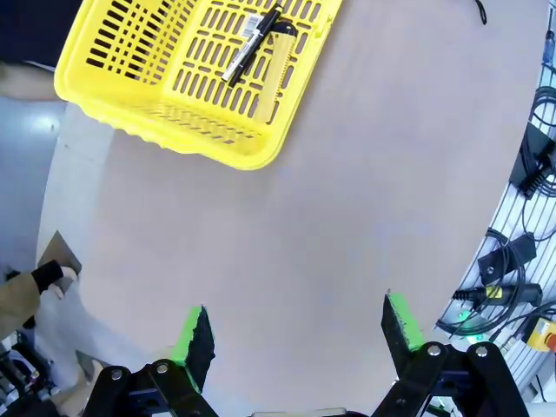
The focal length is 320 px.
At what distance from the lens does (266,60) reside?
403mm

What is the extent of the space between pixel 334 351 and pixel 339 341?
0.77 inches

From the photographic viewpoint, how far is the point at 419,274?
1.395ft

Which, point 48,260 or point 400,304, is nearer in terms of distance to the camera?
point 400,304

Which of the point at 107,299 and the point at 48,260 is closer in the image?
the point at 107,299

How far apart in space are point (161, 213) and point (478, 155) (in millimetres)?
485

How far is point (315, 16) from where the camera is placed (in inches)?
15.07

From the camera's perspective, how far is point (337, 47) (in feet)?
1.285

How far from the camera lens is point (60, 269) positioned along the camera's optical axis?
1.510 meters

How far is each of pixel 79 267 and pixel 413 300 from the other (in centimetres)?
175.6

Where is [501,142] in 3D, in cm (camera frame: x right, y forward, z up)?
(33.6, 37.6, 10.0)

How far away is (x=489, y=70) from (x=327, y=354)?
51.1cm

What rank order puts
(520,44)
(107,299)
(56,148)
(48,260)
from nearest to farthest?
(520,44), (107,299), (56,148), (48,260)

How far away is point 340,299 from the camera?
447 mm

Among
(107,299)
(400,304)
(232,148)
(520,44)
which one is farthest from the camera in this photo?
(107,299)

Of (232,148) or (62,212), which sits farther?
(62,212)

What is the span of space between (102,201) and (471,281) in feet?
2.362

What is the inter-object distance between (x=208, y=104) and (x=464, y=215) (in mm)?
404

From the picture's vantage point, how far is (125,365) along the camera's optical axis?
1.615 meters

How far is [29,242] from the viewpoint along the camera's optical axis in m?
1.639

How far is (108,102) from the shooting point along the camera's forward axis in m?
0.272

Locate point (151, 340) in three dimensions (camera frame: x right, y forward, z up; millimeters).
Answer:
(-228, 511, -240)

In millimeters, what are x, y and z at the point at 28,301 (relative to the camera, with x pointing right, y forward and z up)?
(-1303, 1232, -482)
